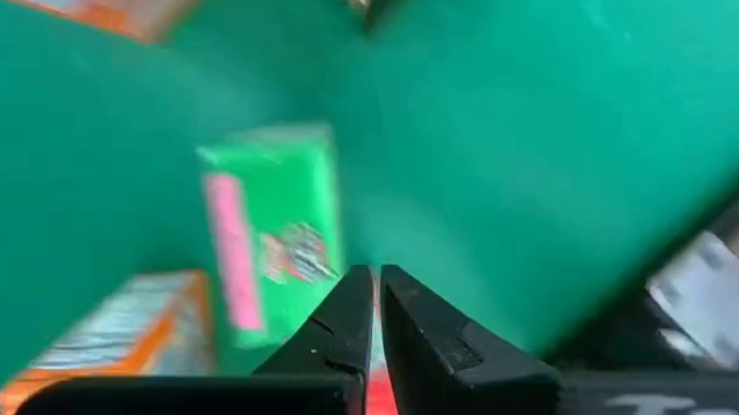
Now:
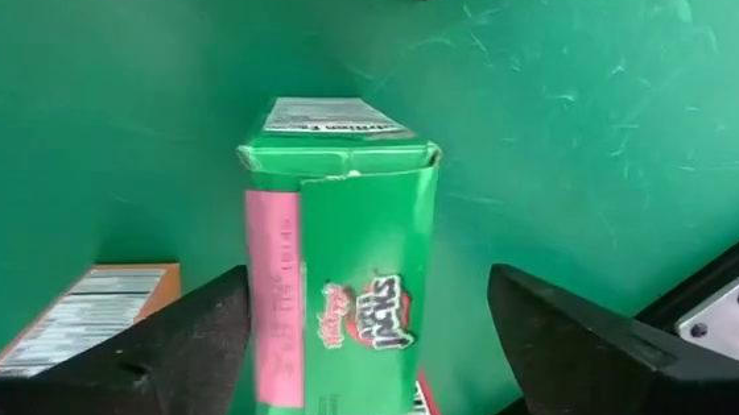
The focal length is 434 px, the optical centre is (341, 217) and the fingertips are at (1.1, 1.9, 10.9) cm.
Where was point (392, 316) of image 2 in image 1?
[312, 256]
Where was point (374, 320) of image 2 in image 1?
[301, 260]
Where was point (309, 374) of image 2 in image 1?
[262, 302]
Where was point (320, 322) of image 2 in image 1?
[266, 264]
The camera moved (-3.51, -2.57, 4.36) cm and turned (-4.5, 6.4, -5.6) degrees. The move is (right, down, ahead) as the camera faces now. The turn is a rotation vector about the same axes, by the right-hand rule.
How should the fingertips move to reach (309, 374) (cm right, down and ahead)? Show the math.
Match in image 1: (262, 302)
Lens distortion: small
With the camera's turn undone = (262, 302) rotated by (4.5, -6.4, 5.6) degrees = (205, 258)
Parallax in y = 258 - 374 = -116 px
Pixels from centre = 258 - 217 = 41 px
Depth = (focal length · move down - pixels from centre · move ahead) / parallax = (434 · (-2.57) - 41 · 4.36) / (-116) = (-1115.38 - 178.76) / (-116) = -1294.14 / (-116) = 11.2 cm
Right of the camera = (x - centre x) · depth / focal length = (309 - 341) · 11.2 / 434 = -0.8 cm
Down from the camera = (y - centre y) · depth / focal length = (374 - 217) · 11.2 / 434 = 4.1 cm
From the fingertips = (right, down, depth) - fingertips = (-0.8, 4.1, 11.2) - (1.1, 1.9, 10.9) = (-1.9, 2.2, 0.3) cm
Between the fingers? no
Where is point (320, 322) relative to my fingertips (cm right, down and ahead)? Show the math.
Match in image 1: (266, 264)
Lens distortion: small
With the camera's turn undone = (266, 264) rotated by (4.5, -6.4, 5.6) degrees = (213, 220)
Parallax in x = 213 - 320 = -107 px
Pixels from centre = 213 - 341 = -128 px
Depth = (focal length · move right - pixels from centre · move ahead) / parallax = (434 · (-3.51) - (-128) · 4.36) / (-107) = (-1523.34 - (-558.08)) / (-107) = -965.26 / (-107) = 9.0 cm
Right of the camera = (x - centre x) · depth / focal length = (320 - 341) · 9.0 / 434 = -0.4 cm
Down from the camera = (y - centre y) · depth / focal length = (322 - 217) · 9.0 / 434 = 2.2 cm
From the fingertips = (right, down, depth) - fingertips = (-0.4, 2.2, 9.0) - (1.1, 1.9, 10.9) = (-1.5, 0.3, -1.9) cm
Between the fingers? yes
